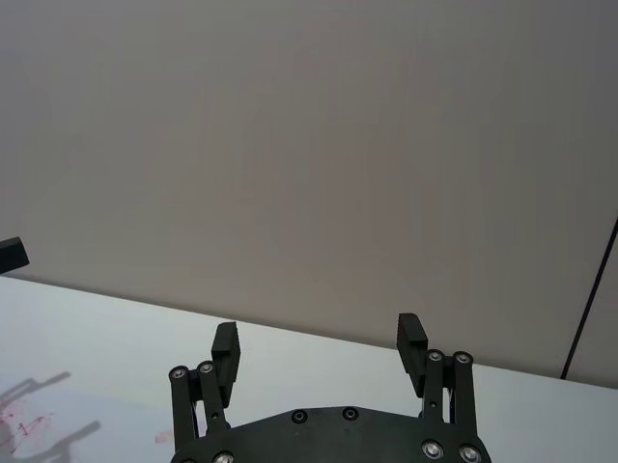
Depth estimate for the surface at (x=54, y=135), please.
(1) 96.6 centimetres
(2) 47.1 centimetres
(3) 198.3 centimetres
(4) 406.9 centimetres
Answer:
(2)
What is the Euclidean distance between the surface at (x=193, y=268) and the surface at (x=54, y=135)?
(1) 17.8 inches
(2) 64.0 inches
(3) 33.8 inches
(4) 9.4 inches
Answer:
(4)
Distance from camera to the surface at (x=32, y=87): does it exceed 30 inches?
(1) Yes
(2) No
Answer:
(2)
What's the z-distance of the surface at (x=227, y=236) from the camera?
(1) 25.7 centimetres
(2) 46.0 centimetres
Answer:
(2)
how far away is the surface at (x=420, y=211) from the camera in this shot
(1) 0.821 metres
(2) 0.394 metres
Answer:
(2)
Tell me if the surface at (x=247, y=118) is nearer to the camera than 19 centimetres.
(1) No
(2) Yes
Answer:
(1)
